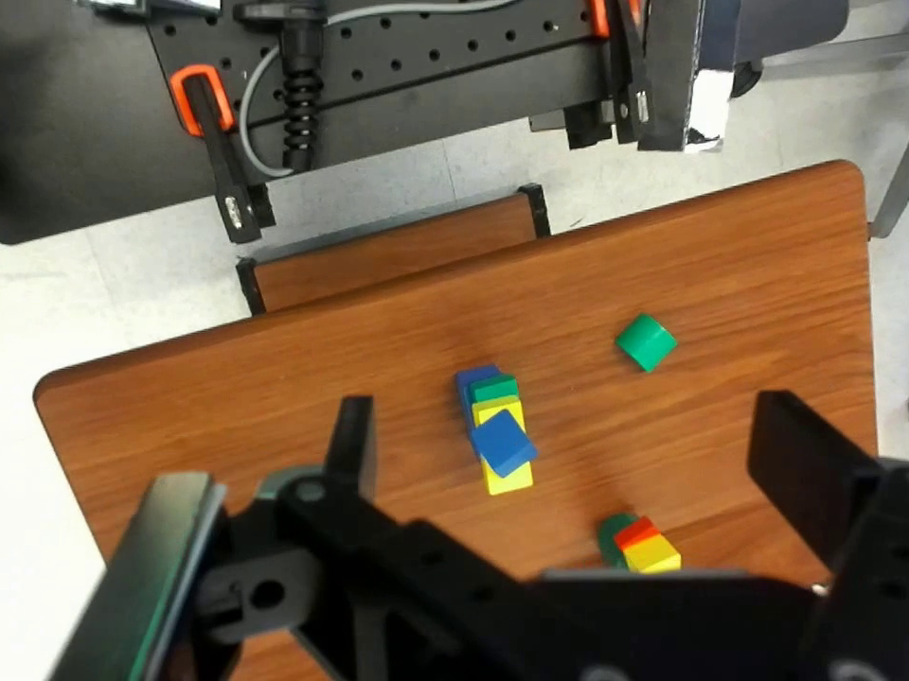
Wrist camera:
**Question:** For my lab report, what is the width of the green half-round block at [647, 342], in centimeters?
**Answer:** I'd say 3.7 cm.

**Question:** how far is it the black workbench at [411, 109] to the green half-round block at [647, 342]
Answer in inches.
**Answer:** Around 9.2 in, point to point.

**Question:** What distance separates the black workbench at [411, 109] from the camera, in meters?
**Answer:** Maybe 0.460 m.

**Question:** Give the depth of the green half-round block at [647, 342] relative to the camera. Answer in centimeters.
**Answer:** Roughly 50.5 cm.

